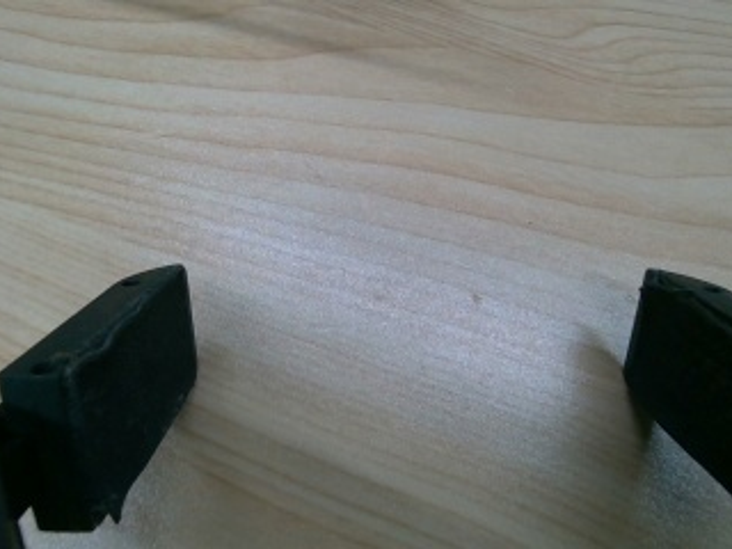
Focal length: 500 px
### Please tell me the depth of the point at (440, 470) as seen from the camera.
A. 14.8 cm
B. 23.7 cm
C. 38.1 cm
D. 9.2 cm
D.

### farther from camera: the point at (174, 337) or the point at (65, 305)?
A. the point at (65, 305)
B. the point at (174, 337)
A.

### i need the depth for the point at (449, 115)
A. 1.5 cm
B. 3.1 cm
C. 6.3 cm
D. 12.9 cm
D.

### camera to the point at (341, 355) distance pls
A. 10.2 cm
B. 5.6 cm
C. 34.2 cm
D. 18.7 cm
A.

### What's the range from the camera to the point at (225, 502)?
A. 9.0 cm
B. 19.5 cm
A.

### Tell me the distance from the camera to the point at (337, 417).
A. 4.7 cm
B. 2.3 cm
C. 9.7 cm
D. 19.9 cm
C.

